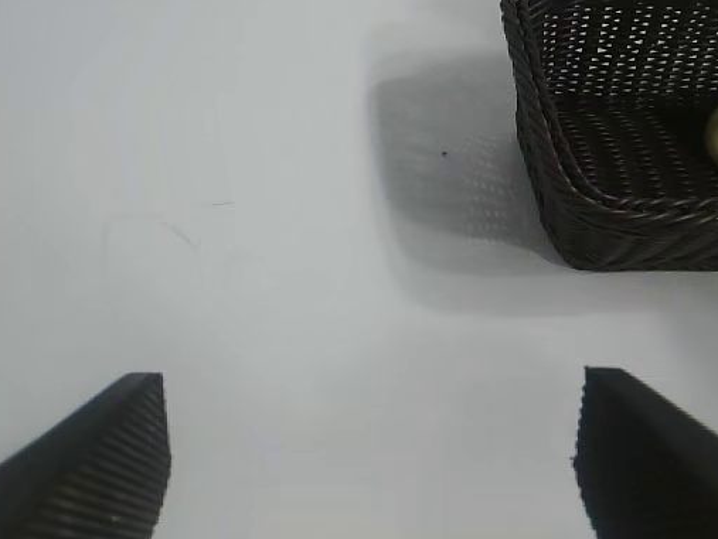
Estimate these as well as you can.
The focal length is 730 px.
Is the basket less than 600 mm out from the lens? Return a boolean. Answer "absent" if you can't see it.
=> true
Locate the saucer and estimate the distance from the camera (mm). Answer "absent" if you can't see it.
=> absent
